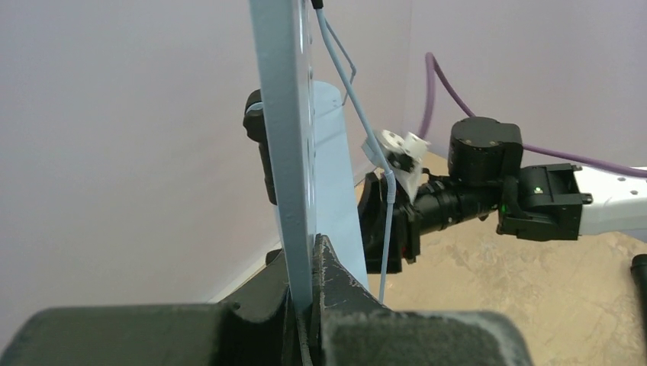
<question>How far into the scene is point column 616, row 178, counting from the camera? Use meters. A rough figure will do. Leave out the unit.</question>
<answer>0.33</answer>
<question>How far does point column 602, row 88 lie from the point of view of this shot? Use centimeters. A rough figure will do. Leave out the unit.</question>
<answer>64</answer>
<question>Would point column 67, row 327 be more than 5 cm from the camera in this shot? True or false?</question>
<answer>False</answer>
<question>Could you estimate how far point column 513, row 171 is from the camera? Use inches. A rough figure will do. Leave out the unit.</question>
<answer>13</answer>
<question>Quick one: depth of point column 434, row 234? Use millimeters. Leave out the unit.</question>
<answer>775</answer>
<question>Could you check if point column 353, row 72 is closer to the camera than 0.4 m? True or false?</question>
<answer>False</answer>
